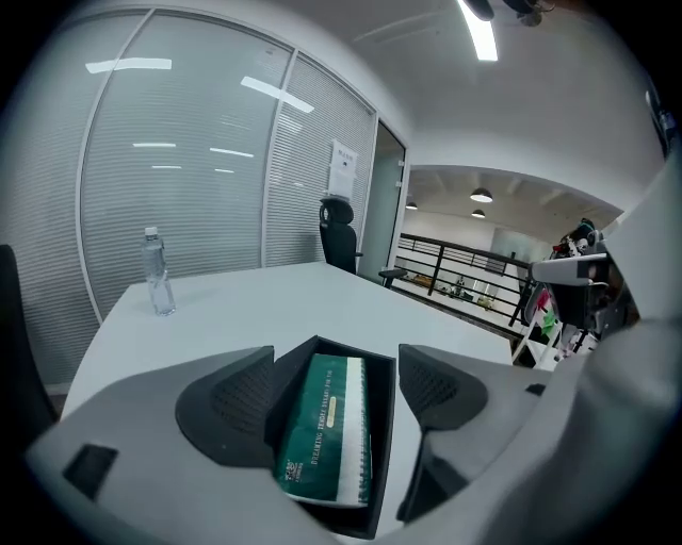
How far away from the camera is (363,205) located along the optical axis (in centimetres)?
165.5

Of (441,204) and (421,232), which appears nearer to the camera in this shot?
(441,204)

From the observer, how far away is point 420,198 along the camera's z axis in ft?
11.762

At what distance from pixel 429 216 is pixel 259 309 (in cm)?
434.5

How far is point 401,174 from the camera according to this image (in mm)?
2139

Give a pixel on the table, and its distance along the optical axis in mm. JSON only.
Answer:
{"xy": [268, 297], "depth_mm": 502}

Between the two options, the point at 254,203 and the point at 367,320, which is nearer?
the point at 367,320

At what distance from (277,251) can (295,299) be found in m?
0.694

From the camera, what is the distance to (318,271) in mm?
823

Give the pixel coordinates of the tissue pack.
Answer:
(325, 431)

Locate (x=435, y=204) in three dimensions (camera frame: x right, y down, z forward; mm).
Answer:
(2363, -1642, 3437)

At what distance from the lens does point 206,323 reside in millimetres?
324

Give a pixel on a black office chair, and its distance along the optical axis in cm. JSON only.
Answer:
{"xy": [338, 229], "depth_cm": 94.0}

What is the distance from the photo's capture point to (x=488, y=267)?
6.653ft

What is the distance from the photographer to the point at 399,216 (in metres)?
2.325

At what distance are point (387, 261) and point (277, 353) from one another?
7.993 feet

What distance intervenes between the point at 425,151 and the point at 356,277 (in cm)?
255.2

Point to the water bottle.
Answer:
(158,275)

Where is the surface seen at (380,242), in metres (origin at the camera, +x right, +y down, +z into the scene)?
(0.654, -0.460, 2.438)

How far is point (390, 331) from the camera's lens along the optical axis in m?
0.410

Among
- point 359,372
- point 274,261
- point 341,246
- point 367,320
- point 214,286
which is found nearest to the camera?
point 359,372
